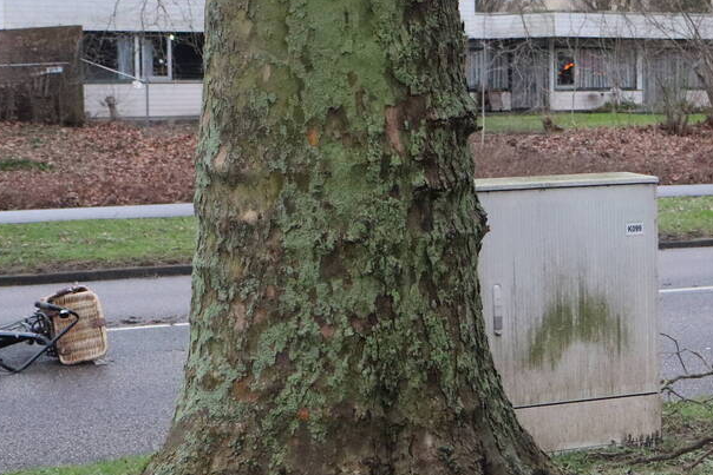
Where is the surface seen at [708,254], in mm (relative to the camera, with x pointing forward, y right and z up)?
(14667, 4210, -195)

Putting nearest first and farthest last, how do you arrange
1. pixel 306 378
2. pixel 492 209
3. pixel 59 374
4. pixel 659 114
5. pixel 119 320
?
pixel 306 378, pixel 492 209, pixel 59 374, pixel 119 320, pixel 659 114

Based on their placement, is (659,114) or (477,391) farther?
(659,114)

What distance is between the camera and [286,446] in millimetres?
4162

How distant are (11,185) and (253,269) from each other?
1720 cm

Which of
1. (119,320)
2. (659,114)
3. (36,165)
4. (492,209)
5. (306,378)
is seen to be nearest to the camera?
(306,378)

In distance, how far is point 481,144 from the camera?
2478 cm

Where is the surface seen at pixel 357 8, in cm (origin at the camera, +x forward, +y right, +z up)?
(424, 0, 77)

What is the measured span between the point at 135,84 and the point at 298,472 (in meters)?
31.3

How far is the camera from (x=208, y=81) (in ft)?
14.5

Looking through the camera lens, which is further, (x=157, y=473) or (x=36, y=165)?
(x=36, y=165)

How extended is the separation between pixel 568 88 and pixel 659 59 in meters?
5.57

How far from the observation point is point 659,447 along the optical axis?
558cm

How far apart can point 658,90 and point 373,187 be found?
31.3 meters

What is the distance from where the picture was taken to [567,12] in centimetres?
4149

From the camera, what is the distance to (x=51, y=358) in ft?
31.2

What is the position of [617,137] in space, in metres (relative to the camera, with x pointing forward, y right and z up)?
(26.49, 5.60, 2.15)

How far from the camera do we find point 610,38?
41.9 meters

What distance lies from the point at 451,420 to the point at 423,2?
144 centimetres

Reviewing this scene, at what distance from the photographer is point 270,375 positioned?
4176 mm

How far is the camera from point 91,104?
110 feet

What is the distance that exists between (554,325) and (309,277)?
1.68 metres
